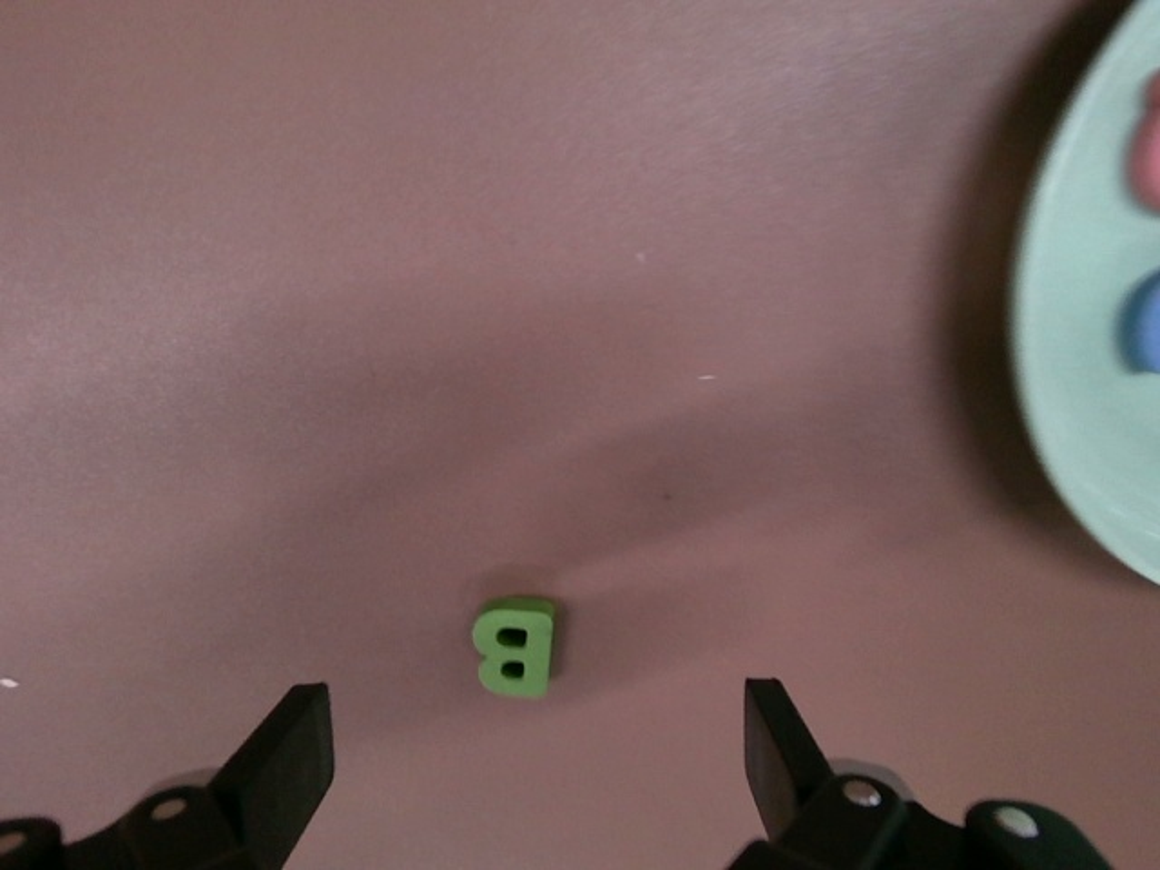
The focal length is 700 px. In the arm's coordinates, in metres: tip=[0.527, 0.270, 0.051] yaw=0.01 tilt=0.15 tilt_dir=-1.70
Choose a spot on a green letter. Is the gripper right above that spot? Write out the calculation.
Green letter: pixel (513, 626)
Going straight down, the gripper lands at: (551, 579)
Offset right in the image ≈ -0.012 m
Offset up in the image ≈ -0.012 m
Image right, in the arm's axes = (cos(yaw), sin(yaw)) = (cos(0.01), sin(0.01)) = (1.000, 0.010)
Image up, in the arm's axes = (-sin(yaw), cos(yaw)) = (-0.010, 1.000)
Move = offset right · image right + offset up · image up = -0.012 · (1.000, 0.010) + (-0.012) · (-0.010, 1.000) = (-0.012, -0.012) m
Target = tip + move = (0.527, 0.270) + (-0.012, -0.012) = (0.515, 0.258) m
Distance to move = √((-0.012)² + (-0.012)²) = 0.017 m
Lined up (within 0.02 m)? 0.017 < 0.02, so yes
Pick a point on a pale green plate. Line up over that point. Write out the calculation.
Pale green plate: pixel (1090, 240)
Going straight down, the gripper lands at: (551, 579)
Offset right in the image ≈ 0.148 m
Offset up in the image ≈ 0.101 m
Image right, in the arm's axes = (cos(yaw), sin(yaw)) = (cos(0.01), sin(0.01)) = (1.000, 0.010)
Image up, in the arm's axes = (-sin(yaw), cos(yaw)) = (-0.010, 1.000)
Move = offset right · image right + offset up · image up = 0.148 · (1.000, 0.010) + 0.101 · (-0.010, 1.000) = (0.147, 0.102) m
Target = tip + move = (0.527, 0.270) + (0.147, 0.102) = (0.674, 0.372) m
Distance to move = √(0.147² + 0.102²) = 0.179 m
Lined up before moving (within 0.02 m)? 0.179 ≥ 0.02, so no
